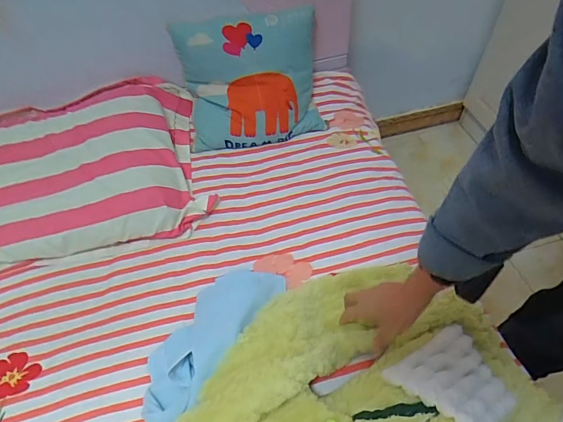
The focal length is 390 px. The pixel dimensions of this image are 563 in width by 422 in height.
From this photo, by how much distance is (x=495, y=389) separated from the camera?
0.600 metres

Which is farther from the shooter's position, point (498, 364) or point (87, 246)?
point (87, 246)

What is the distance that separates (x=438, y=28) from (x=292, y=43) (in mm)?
585

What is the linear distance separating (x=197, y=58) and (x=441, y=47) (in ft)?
2.779

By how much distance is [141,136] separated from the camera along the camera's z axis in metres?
0.885

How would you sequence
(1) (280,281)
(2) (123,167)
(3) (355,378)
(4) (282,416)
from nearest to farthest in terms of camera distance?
(4) (282,416)
(3) (355,378)
(1) (280,281)
(2) (123,167)

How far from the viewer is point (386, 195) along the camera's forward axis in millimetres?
901

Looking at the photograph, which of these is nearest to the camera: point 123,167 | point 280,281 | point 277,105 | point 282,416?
point 282,416

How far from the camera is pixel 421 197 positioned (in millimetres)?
1361

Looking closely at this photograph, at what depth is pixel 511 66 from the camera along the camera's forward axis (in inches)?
57.59

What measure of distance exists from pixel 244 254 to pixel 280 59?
478 mm

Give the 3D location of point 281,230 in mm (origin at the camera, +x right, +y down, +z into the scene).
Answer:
(0, 42, 858)

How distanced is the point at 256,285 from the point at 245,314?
66 millimetres

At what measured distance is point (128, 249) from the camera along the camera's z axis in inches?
32.65

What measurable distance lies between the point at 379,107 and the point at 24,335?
1.241m

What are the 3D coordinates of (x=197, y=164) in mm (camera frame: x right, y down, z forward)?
(-209, -116, 968)

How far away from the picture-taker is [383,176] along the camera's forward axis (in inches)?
36.79

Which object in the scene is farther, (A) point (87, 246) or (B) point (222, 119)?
(B) point (222, 119)

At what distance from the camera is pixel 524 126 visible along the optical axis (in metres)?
0.334

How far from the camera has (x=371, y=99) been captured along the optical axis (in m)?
1.358

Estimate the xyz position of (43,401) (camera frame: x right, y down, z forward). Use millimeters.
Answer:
(-405, 324, 661)

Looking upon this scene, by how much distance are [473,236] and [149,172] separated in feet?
2.202

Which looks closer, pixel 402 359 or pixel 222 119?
pixel 402 359
